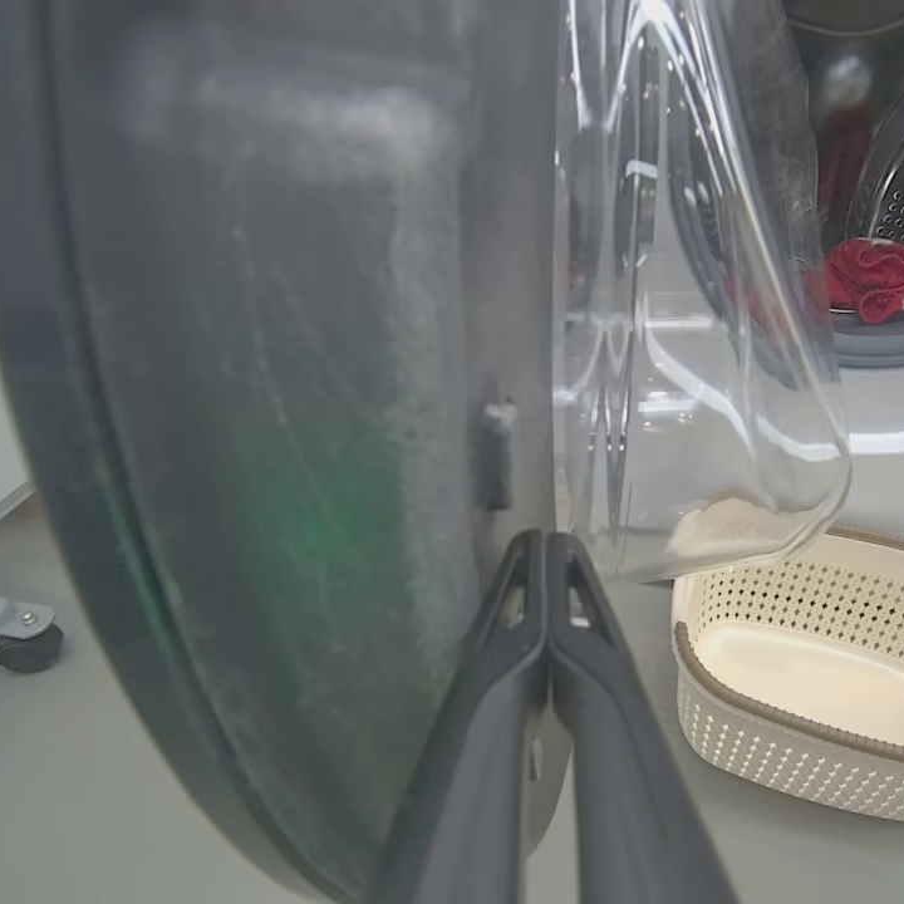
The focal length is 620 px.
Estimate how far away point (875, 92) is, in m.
0.645
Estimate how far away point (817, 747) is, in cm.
41.2
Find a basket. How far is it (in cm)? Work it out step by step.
Location: (858, 704)
Opposite edges: (839, 807), (893, 538)
Apparent size = √((893 - 839)² + (807 - 538)²) = 274 px
Real size ≈ 23.1 cm
Distance from the camera = focal length · real size / apparent size = 620 · 23.1 / 274 = 52.3 cm
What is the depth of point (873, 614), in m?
0.586
